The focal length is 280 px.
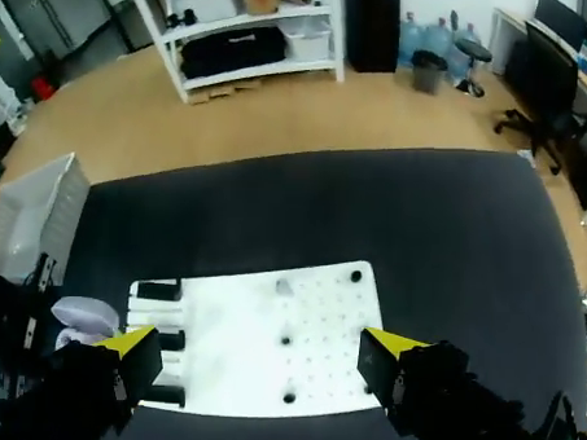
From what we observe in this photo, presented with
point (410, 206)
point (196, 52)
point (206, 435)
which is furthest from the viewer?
point (196, 52)

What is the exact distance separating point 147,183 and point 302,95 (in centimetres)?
153.1

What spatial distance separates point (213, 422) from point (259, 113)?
1.674m

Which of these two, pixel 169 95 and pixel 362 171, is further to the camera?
pixel 169 95

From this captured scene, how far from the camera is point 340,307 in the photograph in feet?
0.910

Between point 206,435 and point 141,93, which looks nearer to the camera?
point 206,435

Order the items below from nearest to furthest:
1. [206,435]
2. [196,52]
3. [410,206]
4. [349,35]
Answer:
[206,435] < [410,206] < [196,52] < [349,35]

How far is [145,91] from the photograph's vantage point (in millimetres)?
2032

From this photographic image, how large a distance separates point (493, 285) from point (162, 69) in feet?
9.725

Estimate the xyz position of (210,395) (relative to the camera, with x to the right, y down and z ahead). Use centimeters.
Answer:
(-8.4, 18.4, 23.5)

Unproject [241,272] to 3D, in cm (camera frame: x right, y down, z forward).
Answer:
(-6.0, 6.1, 31.3)

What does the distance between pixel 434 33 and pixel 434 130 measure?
91.0cm

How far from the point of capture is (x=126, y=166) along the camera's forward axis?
1537mm

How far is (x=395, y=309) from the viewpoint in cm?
27.4

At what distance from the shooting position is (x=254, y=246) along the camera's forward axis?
1.082ft

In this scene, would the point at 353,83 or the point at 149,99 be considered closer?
the point at 353,83

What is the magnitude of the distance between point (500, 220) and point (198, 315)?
0.424 m

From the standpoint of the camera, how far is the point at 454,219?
0.324 m

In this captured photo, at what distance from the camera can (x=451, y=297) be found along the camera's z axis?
0.273 m

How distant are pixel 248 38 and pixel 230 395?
79.83 inches

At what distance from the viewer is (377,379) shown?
8.4 cm

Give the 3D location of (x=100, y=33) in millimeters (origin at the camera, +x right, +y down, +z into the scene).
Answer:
(-2500, -2617, 2348)

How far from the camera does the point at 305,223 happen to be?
0.340m
